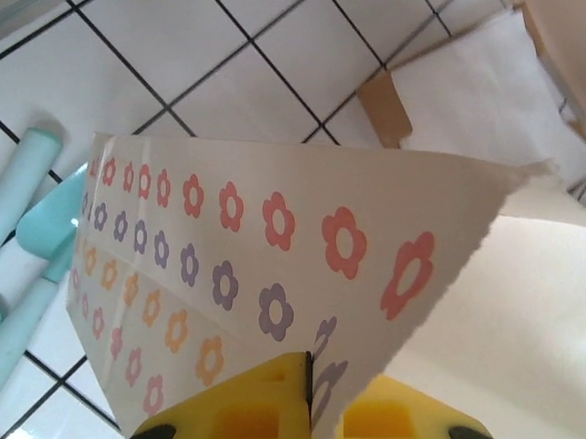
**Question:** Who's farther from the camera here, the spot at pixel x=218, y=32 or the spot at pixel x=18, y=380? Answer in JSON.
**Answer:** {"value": "spot at pixel x=218, y=32"}

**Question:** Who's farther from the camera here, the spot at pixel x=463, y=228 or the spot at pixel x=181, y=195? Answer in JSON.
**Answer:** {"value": "spot at pixel x=181, y=195"}

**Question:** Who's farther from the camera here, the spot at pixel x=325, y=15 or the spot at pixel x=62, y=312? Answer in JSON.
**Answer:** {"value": "spot at pixel x=325, y=15"}

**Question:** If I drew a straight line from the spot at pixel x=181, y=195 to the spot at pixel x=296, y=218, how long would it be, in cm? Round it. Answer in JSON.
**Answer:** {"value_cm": 8}

